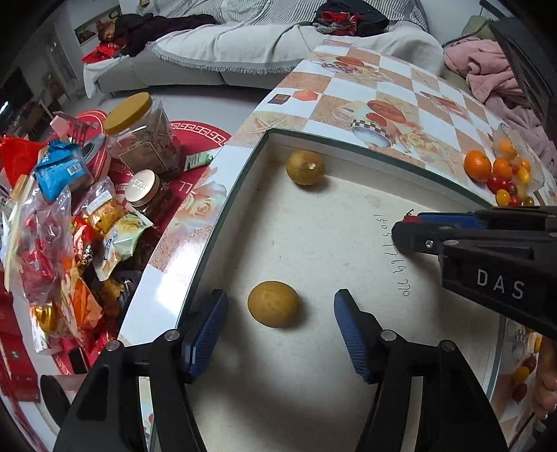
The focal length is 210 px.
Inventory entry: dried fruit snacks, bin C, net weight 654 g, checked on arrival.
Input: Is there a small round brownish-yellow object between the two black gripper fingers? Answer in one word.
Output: Yes
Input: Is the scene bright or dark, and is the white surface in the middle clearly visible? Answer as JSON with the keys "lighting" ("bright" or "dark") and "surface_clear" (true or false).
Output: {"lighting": "bright", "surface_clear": true}
Input: Tell me how far into the scene pixel [273, 263] sits, measured from the camera. Answer in inches. A rough figure will do.
Output: 5 inches.
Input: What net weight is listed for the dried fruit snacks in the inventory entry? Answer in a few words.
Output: 654 g
Input: Which one is farther, camera-wise: pixel [317, 84] or pixel [179, 399]?
Output: Pixel [317, 84].
Input: Need to know the nearer one: pixel [130, 373] or the white tray at pixel [313, 236].
Output: Pixel [130, 373].
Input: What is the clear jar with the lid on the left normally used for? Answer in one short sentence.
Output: It is used to store things such as food and keep them covered.
